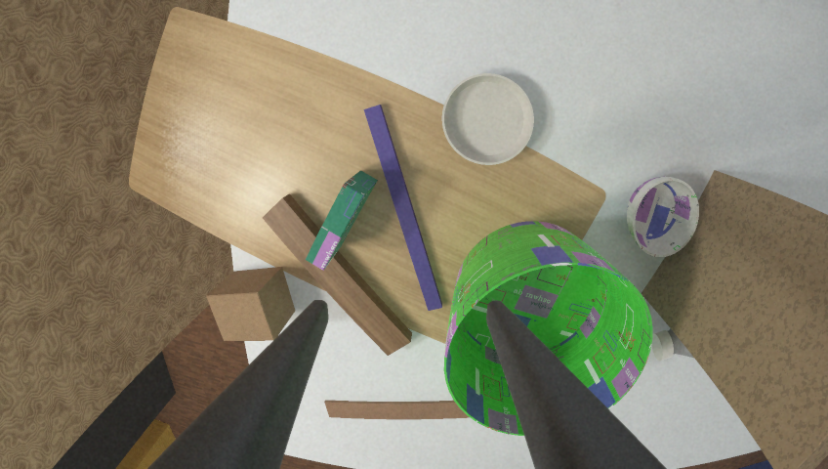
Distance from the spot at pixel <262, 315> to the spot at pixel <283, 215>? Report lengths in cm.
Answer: 9 centimetres
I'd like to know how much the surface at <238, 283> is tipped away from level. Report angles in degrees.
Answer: 90 degrees
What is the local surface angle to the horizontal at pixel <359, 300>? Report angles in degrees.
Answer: 0 degrees
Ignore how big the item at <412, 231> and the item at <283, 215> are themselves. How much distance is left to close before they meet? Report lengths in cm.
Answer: 3 centimetres
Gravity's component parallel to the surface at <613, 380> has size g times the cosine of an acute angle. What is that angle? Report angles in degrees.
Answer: 3 degrees
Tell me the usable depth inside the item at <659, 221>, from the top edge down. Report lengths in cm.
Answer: 3 centimetres
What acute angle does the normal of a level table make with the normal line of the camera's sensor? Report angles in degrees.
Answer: 20 degrees
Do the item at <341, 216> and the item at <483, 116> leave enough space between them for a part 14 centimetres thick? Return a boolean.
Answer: false
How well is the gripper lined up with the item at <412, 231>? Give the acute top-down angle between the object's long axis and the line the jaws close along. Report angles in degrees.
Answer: 73 degrees
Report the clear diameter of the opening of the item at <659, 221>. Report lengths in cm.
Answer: 7 centimetres
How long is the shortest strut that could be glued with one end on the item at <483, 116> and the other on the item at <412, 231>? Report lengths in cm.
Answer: 5 centimetres
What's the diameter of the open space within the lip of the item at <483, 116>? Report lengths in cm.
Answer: 7 centimetres
